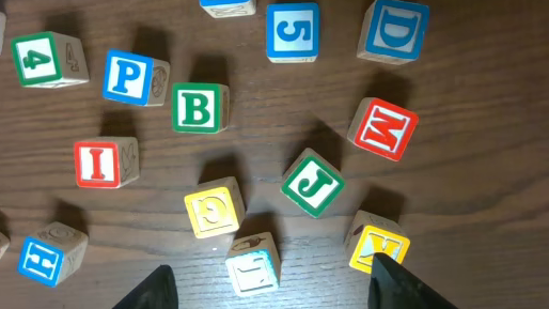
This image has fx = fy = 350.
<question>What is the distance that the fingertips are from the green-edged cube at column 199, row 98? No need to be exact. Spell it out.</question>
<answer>fourteen centimetres</answer>
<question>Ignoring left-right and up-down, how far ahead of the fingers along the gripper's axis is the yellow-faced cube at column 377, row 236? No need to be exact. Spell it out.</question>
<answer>eleven centimetres</answer>
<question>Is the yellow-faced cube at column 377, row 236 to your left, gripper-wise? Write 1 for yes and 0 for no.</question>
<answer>0</answer>
